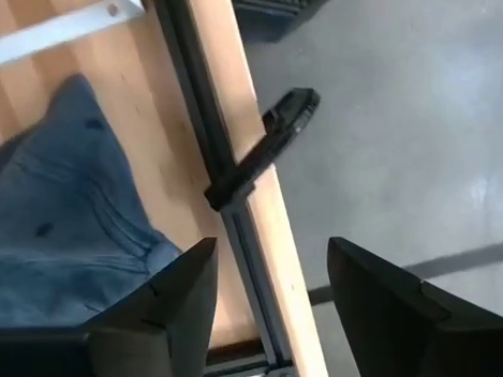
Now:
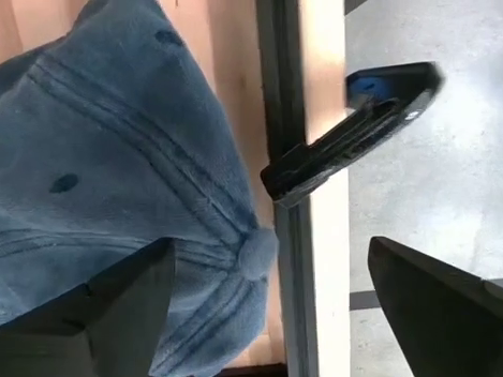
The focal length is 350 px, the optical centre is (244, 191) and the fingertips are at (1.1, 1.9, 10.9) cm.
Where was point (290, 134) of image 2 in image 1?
[219, 159]
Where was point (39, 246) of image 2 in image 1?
[42, 272]
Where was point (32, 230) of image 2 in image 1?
[34, 263]
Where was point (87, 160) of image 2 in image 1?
[56, 211]
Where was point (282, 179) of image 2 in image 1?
[218, 194]
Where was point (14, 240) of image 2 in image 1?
[26, 270]
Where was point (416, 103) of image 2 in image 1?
[300, 119]
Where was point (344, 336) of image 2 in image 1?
[307, 308]
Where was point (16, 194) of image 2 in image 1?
[18, 240]
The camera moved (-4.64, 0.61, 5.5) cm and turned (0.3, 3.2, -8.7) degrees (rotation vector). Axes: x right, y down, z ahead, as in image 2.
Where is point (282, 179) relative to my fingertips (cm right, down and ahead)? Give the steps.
Match in image 1: (218, 194)
Lens distortion: small
With the camera's turn undone = (218, 194) rotated by (-0.3, -3.2, 8.7) degrees = (198, 190)
Disparity in x = 198 - 282 = -84 px
Pixels from centre = 198 - 244 = -46 px
Depth = (focal length * move right - pixels from centre * move ahead) / disparity = (350 * (-4.64) - (-46) * 5.5) / (-84) = (-1624 - (-253)) / (-84) = -1371 / (-84) = 16.3 cm
Right of the camera = (x - centre x) * depth / focal length = (282 - 244) * 16.3 / 350 = 1.8 cm
Down from the camera = (y - centre y) * depth / focal length = (179 - 191) * 16.3 / 350 = -0.6 cm
From the fingertips = (right, down, depth) - fingertips = (1.8, -0.6, 16.3) - (1.1, 1.9, 10.9) = (0.7, -2.5, 5.4) cm
If I closed now, would that point be between the fingertips? no
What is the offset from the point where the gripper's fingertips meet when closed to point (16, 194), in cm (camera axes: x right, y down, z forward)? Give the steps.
Match in image 1: (18, 240)
Lens distortion: small, but there's too little parallax to triangulate reliably
Depth ~ 11.0 cm
Right of the camera = (x - centre x) * depth / focal length = (16 - 244) * 11.0 / 350 = -7.2 cm
Down from the camera = (y - centre y) * depth / focal length = (194 - 191) * 11.0 / 350 = 0.1 cm
From the fingertips = (right, down, depth) - fingertips = (-7.2, 0.1, 11.0) - (1.1, 1.9, 10.9) = (-8.3, -1.8, 0.1) cm
If I closed now, would that point be between the fingertips? no
